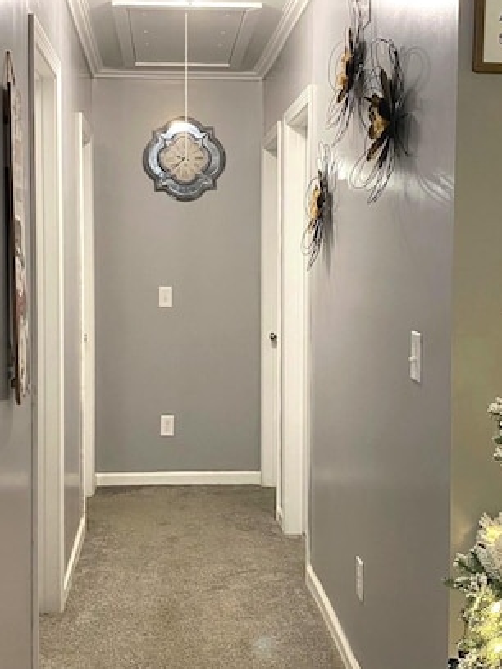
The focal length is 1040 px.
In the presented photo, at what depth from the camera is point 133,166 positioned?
6.07 metres

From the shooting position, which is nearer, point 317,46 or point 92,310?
point 317,46

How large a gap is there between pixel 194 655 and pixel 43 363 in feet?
3.86

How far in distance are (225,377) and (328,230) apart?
247 cm

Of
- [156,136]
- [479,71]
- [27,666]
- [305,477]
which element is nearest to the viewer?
[479,71]

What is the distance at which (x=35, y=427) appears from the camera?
10.0 ft

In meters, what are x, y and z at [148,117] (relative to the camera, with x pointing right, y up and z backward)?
(-0.60, 1.28, -6.06)

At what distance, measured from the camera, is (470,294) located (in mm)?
2303

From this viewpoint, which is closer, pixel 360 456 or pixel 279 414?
pixel 360 456

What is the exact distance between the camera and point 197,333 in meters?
6.17

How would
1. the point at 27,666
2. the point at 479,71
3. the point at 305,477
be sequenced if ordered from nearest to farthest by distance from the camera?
the point at 479,71 → the point at 27,666 → the point at 305,477

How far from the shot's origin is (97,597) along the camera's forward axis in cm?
419

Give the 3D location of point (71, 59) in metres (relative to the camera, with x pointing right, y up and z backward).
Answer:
(-0.78, 1.19, -4.44)

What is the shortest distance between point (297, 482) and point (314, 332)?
3.85 feet

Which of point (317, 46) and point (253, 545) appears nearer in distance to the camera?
point (317, 46)

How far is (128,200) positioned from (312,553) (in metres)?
2.63

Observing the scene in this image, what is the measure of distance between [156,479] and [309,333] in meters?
2.17

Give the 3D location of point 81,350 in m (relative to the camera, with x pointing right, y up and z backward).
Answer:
(-0.83, -0.08, -5.06)

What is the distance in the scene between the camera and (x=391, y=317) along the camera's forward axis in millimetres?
2877

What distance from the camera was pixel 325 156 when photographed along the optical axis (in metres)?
3.92

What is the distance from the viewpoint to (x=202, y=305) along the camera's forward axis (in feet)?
20.2

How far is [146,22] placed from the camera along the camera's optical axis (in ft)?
15.8

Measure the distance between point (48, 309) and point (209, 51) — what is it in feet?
7.58
